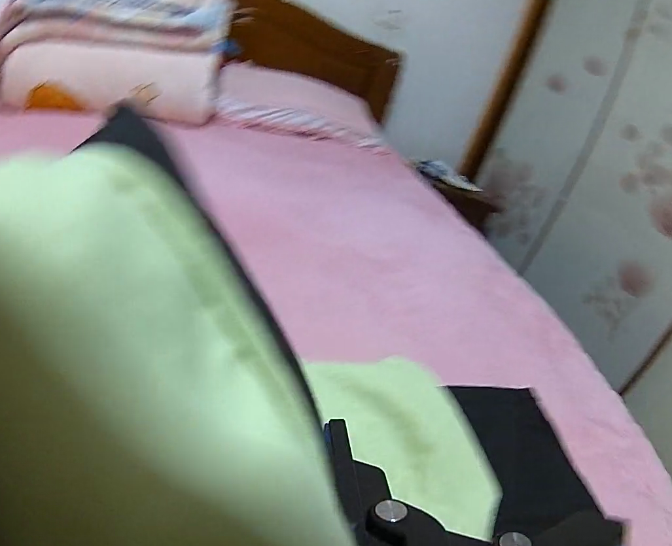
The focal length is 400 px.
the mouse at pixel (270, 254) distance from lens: Not found
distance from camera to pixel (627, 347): 43.0 inches
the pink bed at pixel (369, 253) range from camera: 25.8 inches
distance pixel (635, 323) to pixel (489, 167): 45.1 inches
